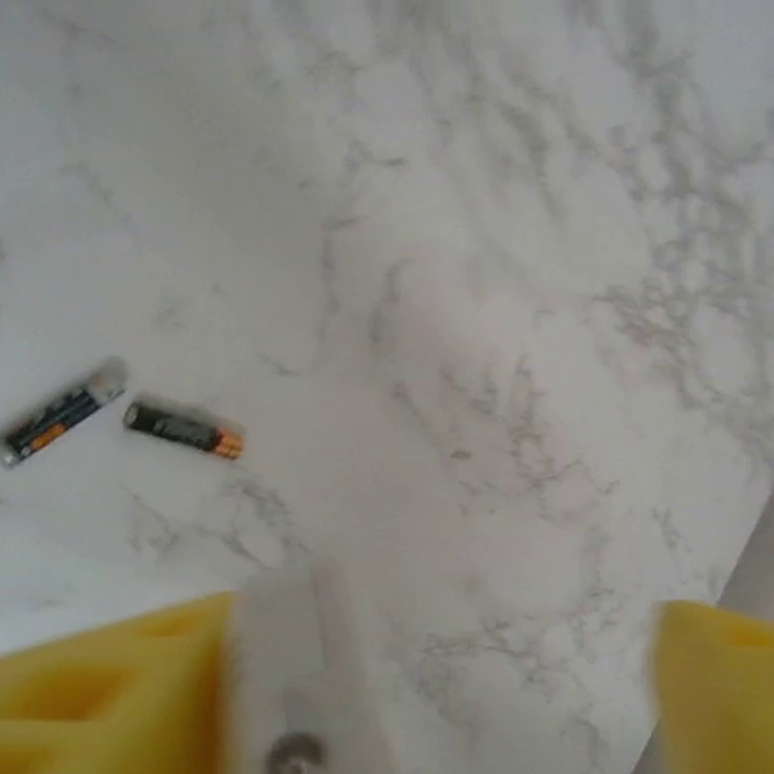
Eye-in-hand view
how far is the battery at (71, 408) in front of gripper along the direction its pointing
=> Projected onto the approach axis, the distance from the fingertips to the battery at (71, 408) comes to 123 millimeters.
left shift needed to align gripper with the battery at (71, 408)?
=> yes
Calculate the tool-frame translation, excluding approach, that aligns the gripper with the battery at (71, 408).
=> The sideways and vertical offset from the gripper's axis to the battery at (71, 408) is 126 millimeters to the left and 33 millimeters down.
